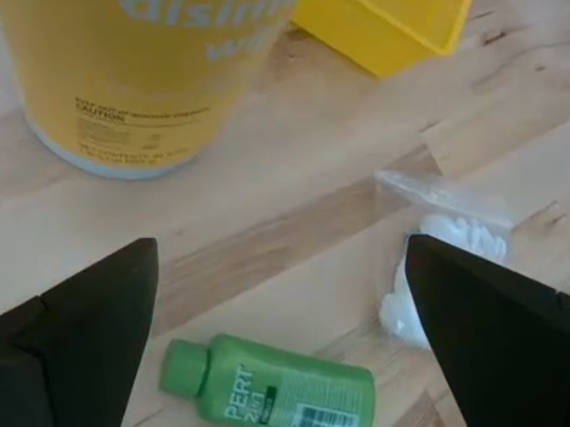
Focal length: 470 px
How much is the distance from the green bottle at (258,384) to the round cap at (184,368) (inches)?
1.3
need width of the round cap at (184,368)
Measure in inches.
0.7
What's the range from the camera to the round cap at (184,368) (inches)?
8.0
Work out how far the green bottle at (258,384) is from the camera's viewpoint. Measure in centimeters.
20.4
